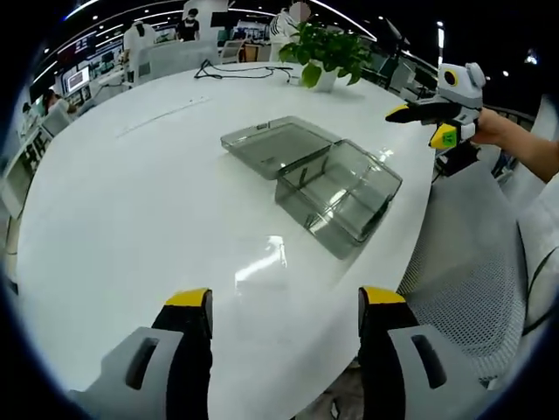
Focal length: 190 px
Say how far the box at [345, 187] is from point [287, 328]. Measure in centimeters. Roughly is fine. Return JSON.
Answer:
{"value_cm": 21}
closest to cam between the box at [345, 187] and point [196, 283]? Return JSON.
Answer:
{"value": "point [196, 283]"}
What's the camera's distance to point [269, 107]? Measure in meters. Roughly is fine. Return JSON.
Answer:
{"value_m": 0.42}
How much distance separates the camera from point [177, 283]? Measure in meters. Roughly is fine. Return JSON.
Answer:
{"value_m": 0.15}
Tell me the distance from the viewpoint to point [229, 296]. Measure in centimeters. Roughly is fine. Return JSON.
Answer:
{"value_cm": 15}
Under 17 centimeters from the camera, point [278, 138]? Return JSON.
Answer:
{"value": false}
